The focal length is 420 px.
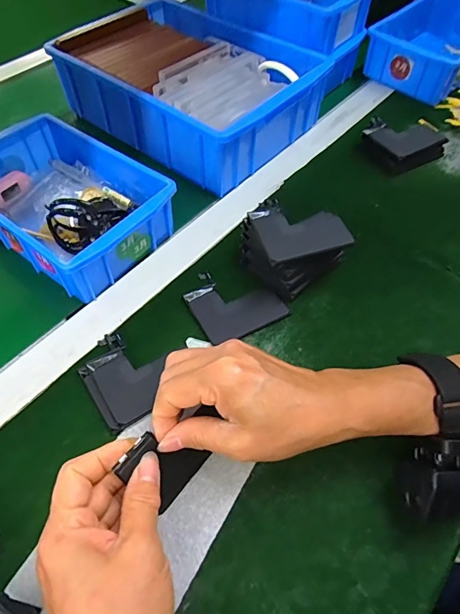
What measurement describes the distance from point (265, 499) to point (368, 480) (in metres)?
0.074

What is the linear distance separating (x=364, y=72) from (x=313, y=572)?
2.084ft

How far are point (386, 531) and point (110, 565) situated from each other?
0.179 metres

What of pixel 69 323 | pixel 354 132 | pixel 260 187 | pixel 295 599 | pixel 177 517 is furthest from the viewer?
pixel 354 132

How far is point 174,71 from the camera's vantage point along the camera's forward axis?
0.467 meters

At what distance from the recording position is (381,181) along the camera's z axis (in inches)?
18.37

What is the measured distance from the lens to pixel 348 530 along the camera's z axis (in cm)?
27.7

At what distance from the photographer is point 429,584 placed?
0.262 m

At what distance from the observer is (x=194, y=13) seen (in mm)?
557

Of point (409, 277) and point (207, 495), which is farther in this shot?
point (409, 277)

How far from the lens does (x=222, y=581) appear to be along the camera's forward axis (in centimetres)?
26.0

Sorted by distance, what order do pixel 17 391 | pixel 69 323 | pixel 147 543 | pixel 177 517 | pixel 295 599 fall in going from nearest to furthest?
pixel 147 543 → pixel 295 599 → pixel 177 517 → pixel 17 391 → pixel 69 323

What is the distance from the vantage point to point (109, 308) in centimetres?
37.6

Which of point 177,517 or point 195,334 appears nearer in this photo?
point 177,517

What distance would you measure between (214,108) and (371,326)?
277mm

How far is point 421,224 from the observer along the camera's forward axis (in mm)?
432

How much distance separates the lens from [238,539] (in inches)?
10.85

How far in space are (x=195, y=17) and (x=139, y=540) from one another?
2.005 feet

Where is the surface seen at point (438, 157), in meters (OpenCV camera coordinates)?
(0.253, -0.181, 0.508)

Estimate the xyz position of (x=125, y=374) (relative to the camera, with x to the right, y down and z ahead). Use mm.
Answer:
(-83, 54, 333)

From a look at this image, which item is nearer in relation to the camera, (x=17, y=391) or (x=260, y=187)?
(x=17, y=391)

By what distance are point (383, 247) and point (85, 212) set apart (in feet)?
0.952

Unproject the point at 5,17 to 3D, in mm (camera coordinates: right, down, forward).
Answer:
(-406, -525, 758)
